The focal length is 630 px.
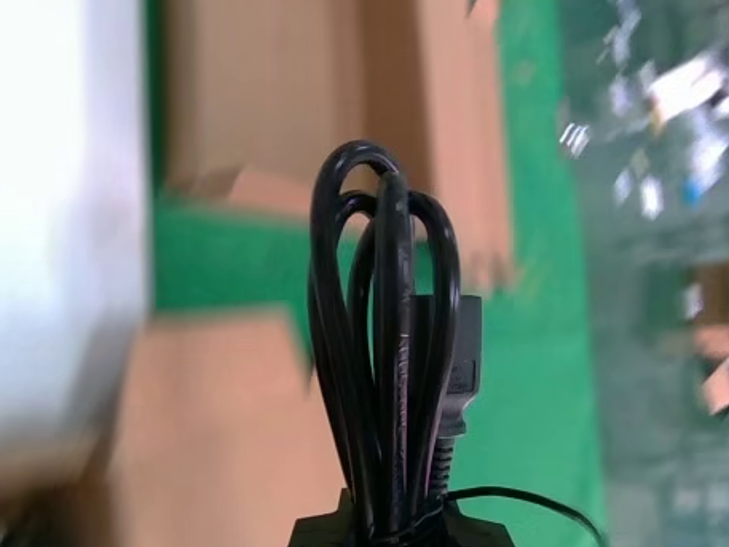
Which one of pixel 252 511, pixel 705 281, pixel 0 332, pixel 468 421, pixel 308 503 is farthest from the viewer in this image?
pixel 705 281

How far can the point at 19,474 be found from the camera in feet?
0.636

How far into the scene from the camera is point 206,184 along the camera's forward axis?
297mm

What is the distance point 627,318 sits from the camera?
3124mm

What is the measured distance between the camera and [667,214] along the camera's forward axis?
3703 mm

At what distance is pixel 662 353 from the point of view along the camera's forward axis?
3.458 metres

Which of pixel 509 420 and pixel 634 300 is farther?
pixel 634 300

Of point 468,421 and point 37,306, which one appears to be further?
point 468,421

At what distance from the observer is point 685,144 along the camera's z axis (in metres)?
4.119

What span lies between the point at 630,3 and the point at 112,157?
13.187ft

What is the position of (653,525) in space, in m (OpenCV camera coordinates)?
(1.493, 1.304, 3.197)

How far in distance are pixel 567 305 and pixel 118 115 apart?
54.8 centimetres

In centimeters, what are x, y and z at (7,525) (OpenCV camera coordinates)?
(-11.8, 8.3, 20.4)

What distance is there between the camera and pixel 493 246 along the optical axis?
58.7 cm

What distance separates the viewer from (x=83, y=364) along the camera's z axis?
0.267 metres

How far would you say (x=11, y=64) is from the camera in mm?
258

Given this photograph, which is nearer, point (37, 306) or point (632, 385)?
point (37, 306)

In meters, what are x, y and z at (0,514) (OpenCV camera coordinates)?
(-0.120, 0.080, 0.204)

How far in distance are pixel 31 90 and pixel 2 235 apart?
0.212 feet

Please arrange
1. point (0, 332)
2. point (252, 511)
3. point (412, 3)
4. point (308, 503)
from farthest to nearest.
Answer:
point (412, 3), point (308, 503), point (252, 511), point (0, 332)

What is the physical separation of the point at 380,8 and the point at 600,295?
8.792ft

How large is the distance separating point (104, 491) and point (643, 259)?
11.643 ft

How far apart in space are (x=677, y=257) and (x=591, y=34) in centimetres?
153.2
